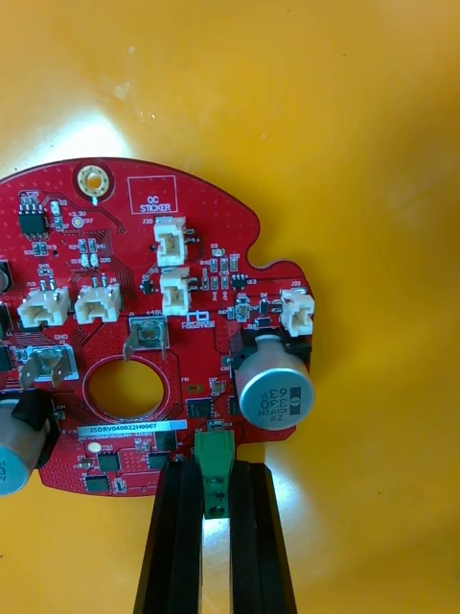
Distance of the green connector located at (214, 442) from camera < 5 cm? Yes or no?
No.
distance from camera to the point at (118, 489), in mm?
103
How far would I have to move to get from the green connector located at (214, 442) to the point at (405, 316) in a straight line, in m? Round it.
0.06
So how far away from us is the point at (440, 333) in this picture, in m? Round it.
0.09
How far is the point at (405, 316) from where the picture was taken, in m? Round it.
0.09
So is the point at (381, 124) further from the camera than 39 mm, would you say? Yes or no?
Yes.
